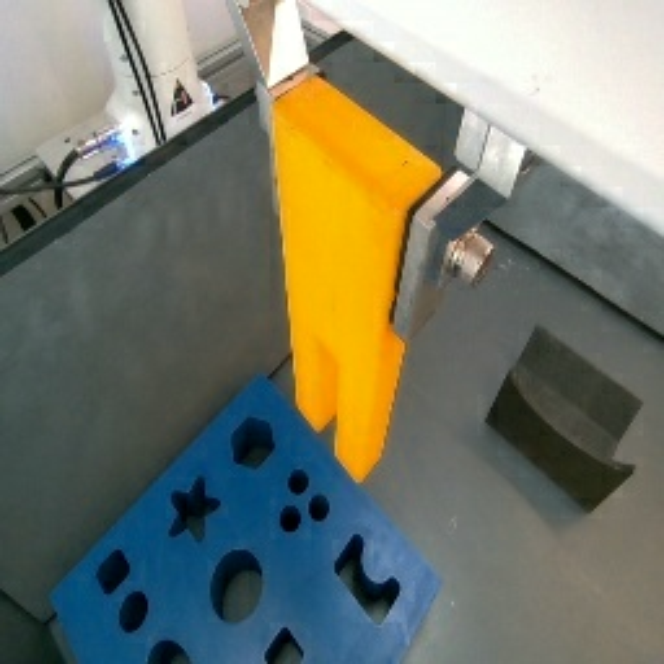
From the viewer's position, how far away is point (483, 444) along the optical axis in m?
0.444

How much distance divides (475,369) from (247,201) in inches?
12.16

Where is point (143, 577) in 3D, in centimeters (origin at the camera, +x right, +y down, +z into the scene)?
(-14.9, 15.1, 33.4)

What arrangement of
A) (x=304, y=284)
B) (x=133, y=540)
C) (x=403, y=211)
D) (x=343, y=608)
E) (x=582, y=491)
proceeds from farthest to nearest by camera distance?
(x=582, y=491) → (x=133, y=540) → (x=343, y=608) → (x=304, y=284) → (x=403, y=211)

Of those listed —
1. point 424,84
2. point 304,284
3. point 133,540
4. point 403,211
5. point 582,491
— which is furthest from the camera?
point 424,84

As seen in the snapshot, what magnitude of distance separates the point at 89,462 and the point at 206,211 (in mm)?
221

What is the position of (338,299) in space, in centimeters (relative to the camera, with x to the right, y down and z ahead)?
(0.5, -1.0, 15.1)

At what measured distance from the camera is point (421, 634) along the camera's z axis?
14.10 inches

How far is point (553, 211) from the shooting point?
0.560 m

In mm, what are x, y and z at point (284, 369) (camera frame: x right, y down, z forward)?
(-48, 31, 489)

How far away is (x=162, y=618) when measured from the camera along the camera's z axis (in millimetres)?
320

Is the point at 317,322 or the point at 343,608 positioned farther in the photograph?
the point at 343,608

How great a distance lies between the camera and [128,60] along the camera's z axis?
1.636 feet

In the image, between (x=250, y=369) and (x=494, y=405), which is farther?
(x=250, y=369)

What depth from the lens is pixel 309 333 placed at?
7.27 inches

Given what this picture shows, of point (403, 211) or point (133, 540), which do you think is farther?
point (133, 540)

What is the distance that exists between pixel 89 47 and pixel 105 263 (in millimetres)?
531

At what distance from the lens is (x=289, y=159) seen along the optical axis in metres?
0.135

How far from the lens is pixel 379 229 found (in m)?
0.114

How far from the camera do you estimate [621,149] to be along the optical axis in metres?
0.061

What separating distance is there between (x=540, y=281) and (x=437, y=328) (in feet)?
0.548

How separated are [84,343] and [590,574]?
19.84 inches

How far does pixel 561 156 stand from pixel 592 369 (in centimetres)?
46.2
